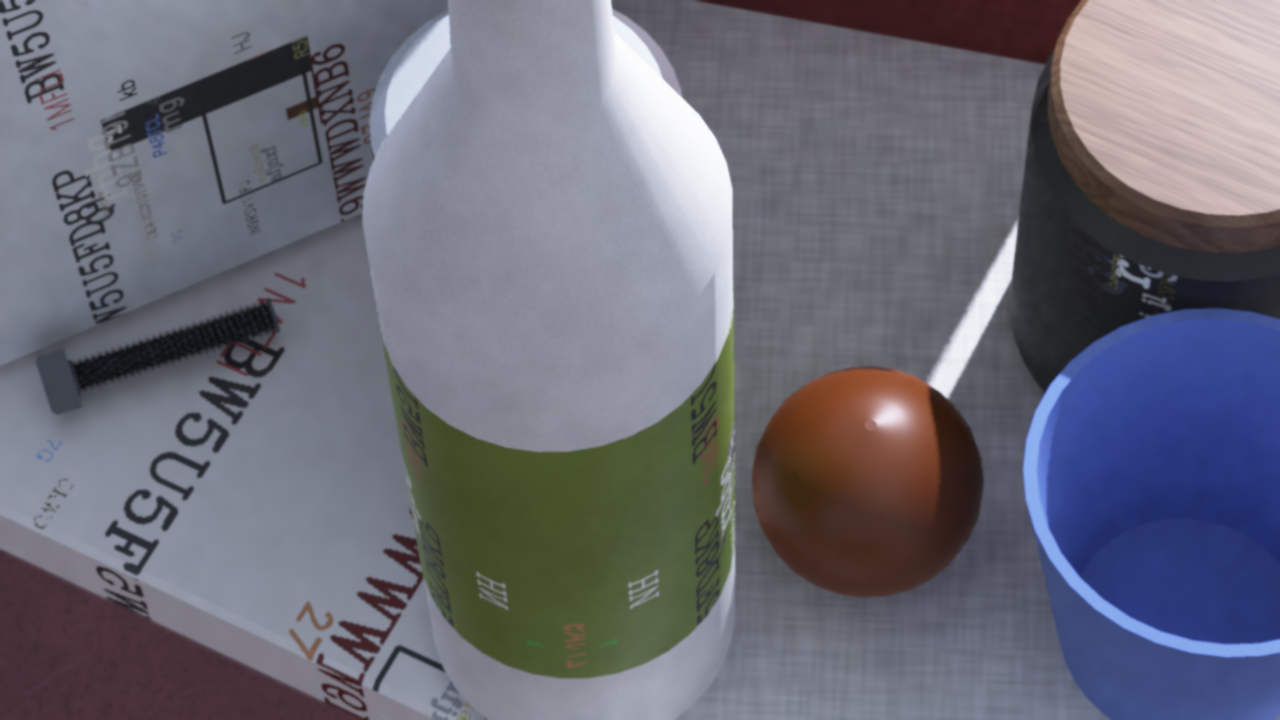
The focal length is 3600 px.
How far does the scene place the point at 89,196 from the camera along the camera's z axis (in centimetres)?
89.6

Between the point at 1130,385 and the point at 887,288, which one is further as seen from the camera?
the point at 887,288

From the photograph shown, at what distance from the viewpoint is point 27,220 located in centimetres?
89.2

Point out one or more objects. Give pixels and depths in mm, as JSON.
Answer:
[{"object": "bolt", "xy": [148, 354], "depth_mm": 930}]

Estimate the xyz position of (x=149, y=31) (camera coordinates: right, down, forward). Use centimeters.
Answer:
(-11.6, -7.8, 85.4)

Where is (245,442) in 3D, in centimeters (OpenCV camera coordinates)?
(-10.2, 2.1, 92.8)

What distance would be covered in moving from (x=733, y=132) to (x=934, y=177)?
5.6 centimetres

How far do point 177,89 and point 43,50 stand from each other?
45mm

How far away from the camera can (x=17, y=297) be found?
3.006 feet

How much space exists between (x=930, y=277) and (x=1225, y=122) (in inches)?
5.08

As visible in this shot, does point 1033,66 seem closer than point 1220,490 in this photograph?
No

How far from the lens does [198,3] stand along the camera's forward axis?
854mm

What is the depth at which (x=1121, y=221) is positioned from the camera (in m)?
0.84

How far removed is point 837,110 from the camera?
972 mm

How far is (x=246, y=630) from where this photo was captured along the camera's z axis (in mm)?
903

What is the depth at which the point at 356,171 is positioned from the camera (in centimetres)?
94.1

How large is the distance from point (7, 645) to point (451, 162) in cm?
122.9

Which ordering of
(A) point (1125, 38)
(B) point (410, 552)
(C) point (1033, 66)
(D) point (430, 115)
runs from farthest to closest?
1. (C) point (1033, 66)
2. (B) point (410, 552)
3. (A) point (1125, 38)
4. (D) point (430, 115)
